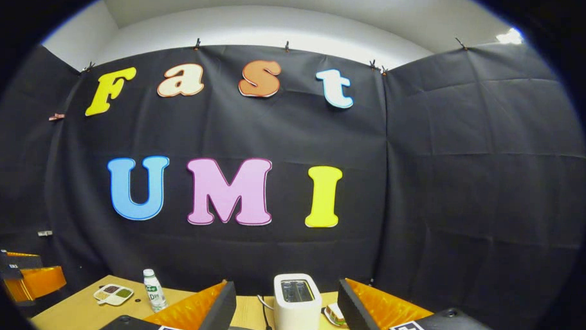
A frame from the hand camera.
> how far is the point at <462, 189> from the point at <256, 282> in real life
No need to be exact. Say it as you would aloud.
One hundred nine centimetres.
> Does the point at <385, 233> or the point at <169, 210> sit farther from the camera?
The point at <385, 233>.
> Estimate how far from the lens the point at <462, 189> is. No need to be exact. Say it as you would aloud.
Seventy centimetres.
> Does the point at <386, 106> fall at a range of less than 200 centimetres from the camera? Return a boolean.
True
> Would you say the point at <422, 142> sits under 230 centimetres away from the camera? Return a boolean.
True
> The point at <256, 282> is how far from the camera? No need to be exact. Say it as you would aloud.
Eighty-three centimetres.
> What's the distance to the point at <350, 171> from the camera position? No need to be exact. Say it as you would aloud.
One hundred four centimetres.
